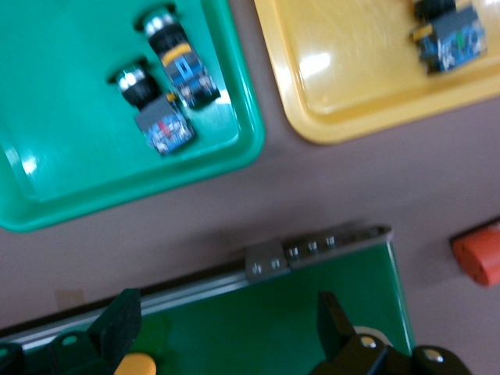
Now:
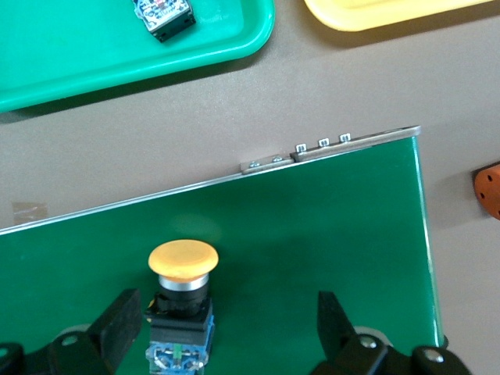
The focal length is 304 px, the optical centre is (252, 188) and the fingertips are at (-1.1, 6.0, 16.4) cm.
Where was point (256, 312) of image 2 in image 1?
out of view
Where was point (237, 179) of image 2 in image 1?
[243, 287]
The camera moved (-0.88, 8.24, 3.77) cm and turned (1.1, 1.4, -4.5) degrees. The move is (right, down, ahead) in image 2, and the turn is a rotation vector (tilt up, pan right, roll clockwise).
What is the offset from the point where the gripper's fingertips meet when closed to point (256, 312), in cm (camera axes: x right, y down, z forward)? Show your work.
Match in image 1: out of view, so can't triangulate
Estimated depth ≈ 20.1 cm
Right of the camera = (x − centre x) × depth / focal length = (256 − 252) × 20.1 / 304 = 0.3 cm
Down from the camera = (y − centre y) × depth / focal length = (312 − 188) × 20.1 / 304 = 8.2 cm
From the fingertips = (right, down, depth) − fingertips = (0.3, 8.2, 20.1) − (-1.1, 6.0, 16.4) = (1.4, 2.2, 3.7) cm
Between the fingers? no
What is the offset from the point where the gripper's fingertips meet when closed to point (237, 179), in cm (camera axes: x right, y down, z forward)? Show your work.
Match in image 1: (243, 287)
Lens distortion: small
Corrected for the turn = (243, 287) rotated by (-1.1, -1.4, 4.5) degrees = (227, 292)
Shift in y = 292 − 179 = 113 px
Pixels from centre = 292 − 188 = 104 px
Depth = (focal length × move down − pixels from centre × move ahead) / shift = (304 × 8.24 − 104 × 3.77) / 113 = (2504.96 − 392.08) / 113 = 2112.88 / 113 = 18.7 cm
Right of the camera = (x − centre x) × depth / focal length = (237 − 252) × 18.7 / 304 = -0.9 cm
Down from the camera = (y − centre y) × depth / focal length = (179 − 188) × 18.7 / 304 = -0.6 cm
From the fingertips = (right, down, depth) − fingertips = (-0.9, -0.6, 18.7) − (-1.1, 6.0, 16.4) = (0.2, -6.6, 2.3) cm
Between the fingers? no
